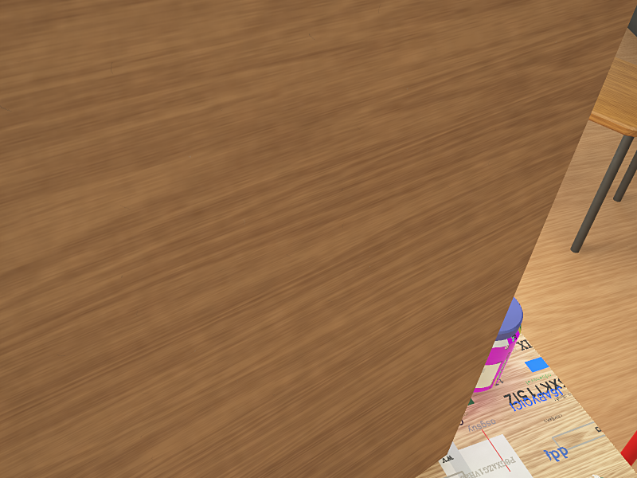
Operator: Assess if pixel (x=441, y=427) is at a larger distance from the camera than pixel (x=630, y=84).
Robot: No
Operator: Pixel (x=565, y=188) further away than pixel (x=53, y=151)?
Robot: Yes
Operator: Find out if pixel (x=217, y=19) is farther than 50 cm from the camera
Robot: No
Operator: Which one's further back, pixel (x=464, y=432) or pixel (x=292, y=4)?
Robot: Pixel (x=464, y=432)
Operator: Straight-line distance, pixel (x=630, y=84) to pixel (x=217, y=19)? (in cm)
Robot: 209.2 cm
